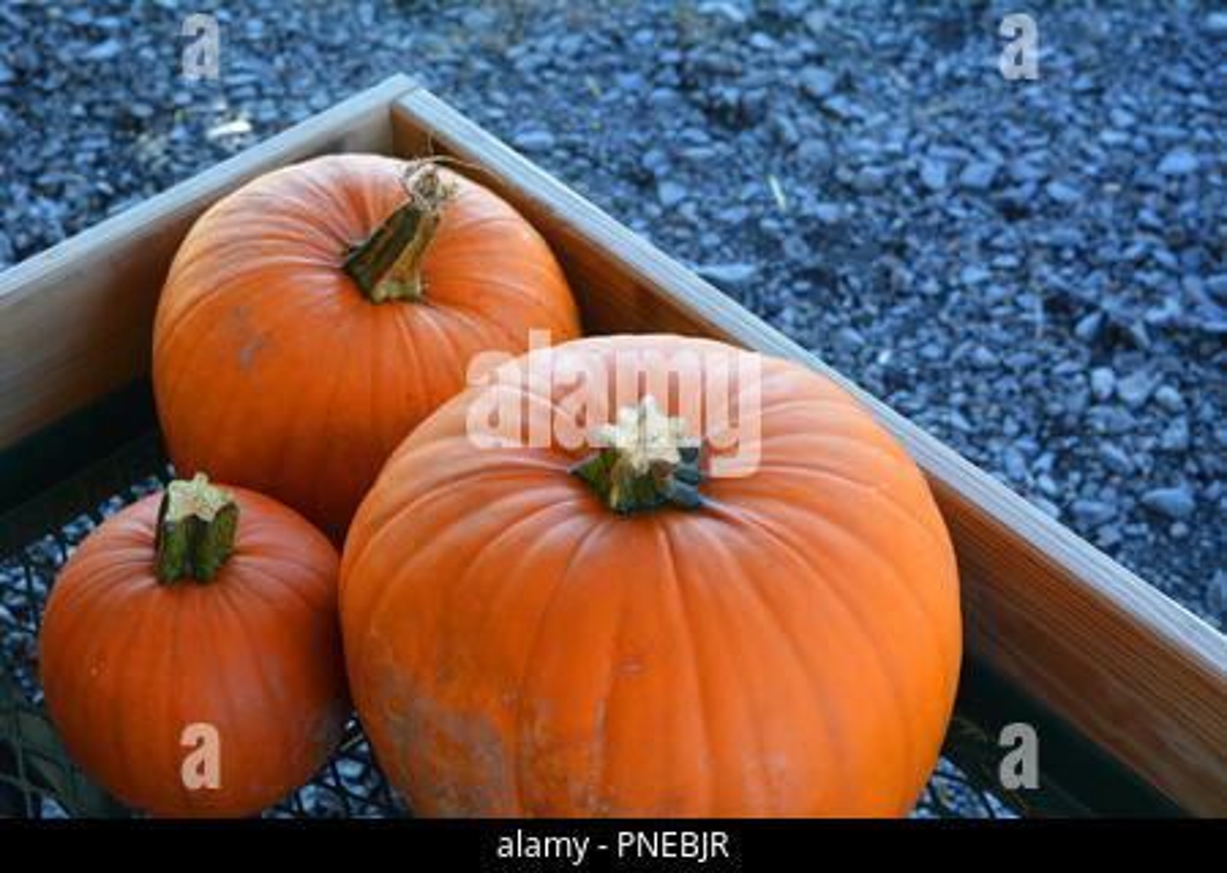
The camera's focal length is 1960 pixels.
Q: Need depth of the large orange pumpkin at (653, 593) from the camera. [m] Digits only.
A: 0.979
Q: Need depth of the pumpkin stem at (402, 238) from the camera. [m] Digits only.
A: 1.165
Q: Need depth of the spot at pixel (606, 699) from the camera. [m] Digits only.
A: 0.971
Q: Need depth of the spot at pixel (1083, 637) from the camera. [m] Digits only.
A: 1.112
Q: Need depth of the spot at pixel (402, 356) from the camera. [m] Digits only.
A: 1.186
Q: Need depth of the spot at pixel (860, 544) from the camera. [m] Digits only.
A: 1.012
